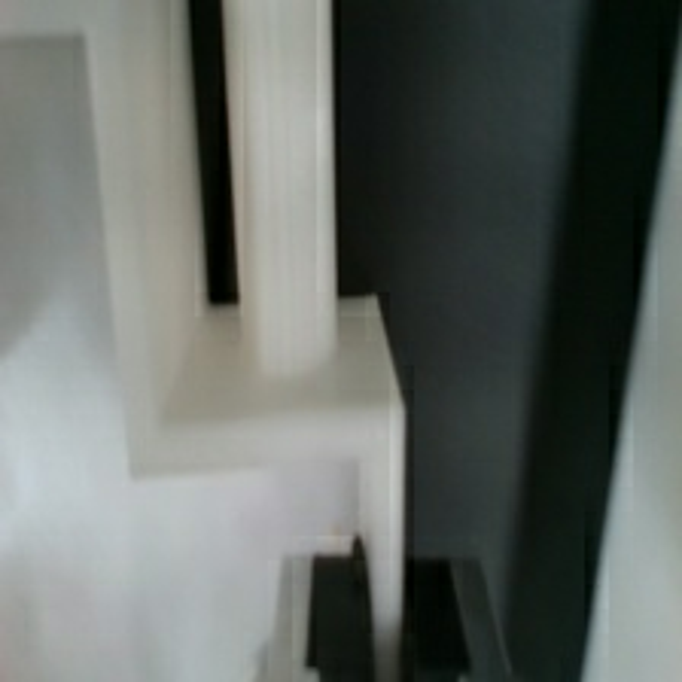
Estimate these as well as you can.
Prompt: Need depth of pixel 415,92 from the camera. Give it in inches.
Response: about 3.5in

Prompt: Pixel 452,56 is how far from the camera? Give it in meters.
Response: about 0.088m

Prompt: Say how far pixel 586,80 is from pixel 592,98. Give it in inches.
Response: about 0.1in

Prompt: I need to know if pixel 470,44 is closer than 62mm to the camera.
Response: no

